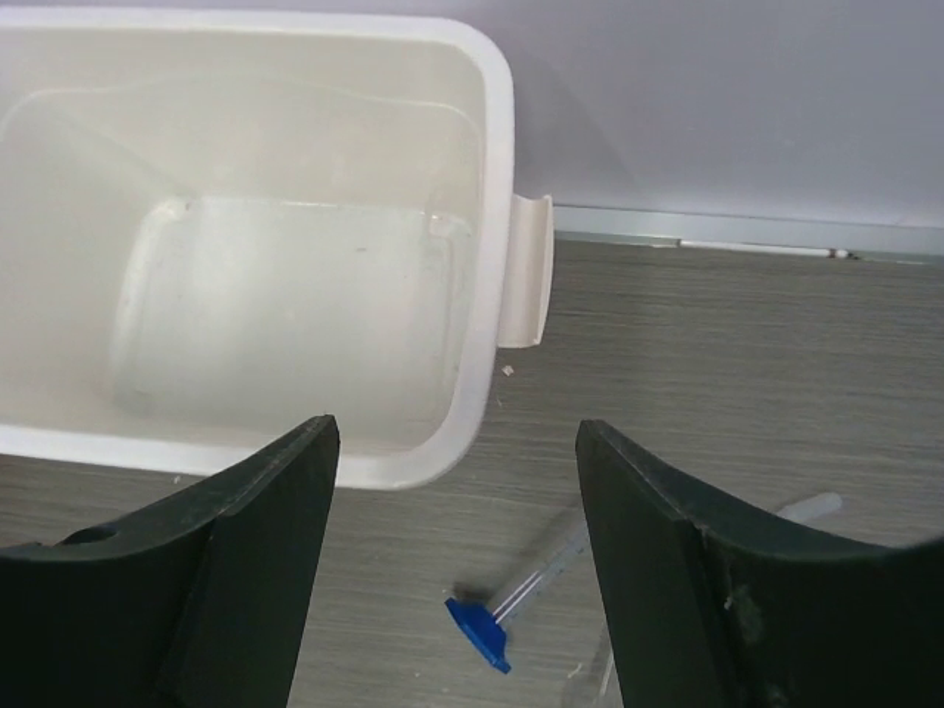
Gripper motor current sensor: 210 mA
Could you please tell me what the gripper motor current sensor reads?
210 mA

How far left/right must the TCP travel to sit in line with the white bin at pixel [494, 221]? [cm] Tell me briefly.
Should be 1.6 centimetres to the right.

Check whether the blue cap at pixel [480, 633] sits less than 12 centimetres away from the jaw tips.
No.

How far is the white bin at pixel [494, 221] from where the picture was taken? [cm] Tell me briefly.
26.8 centimetres from the camera.

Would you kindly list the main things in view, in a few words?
White bin, clear tube-like items, blue-ended piece, dark gripper fingers

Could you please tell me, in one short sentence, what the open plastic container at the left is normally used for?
It is normally used for holding or storing things.

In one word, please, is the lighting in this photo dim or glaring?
Dim

